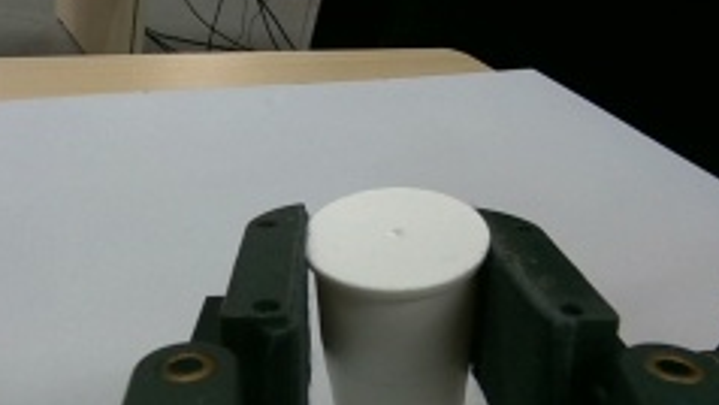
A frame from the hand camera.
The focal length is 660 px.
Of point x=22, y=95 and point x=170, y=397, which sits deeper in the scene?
point x=22, y=95
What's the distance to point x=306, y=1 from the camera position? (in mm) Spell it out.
one thousand nine hundred fifty-five millimetres
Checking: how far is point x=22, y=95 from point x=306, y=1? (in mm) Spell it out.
one thousand six hundred forty-two millimetres
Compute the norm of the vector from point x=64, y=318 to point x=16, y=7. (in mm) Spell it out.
two thousand two hundred forty-five millimetres
